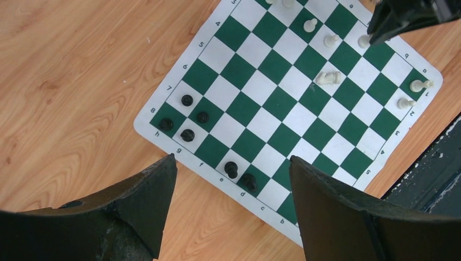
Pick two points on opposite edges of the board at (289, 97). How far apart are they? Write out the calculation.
Actual size ≈ 33.6 cm
Edge pixels: (198, 31), (383, 165)
Size in the image = sqrt((383 - 198)^2 + (165 - 31)^2) = 228 px
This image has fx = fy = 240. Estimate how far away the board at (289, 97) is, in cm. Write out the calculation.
Depth = focal length * actual size / size in the image = 240 * 33.6 / 228 = 35.4 cm
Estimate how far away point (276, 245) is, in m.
0.35
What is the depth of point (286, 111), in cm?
33.8
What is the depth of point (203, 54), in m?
0.32
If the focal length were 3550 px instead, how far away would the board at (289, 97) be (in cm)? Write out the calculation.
Depth = focal length * actual size / size in the image = 3550 * 33.6 / 228 = 523.2 cm
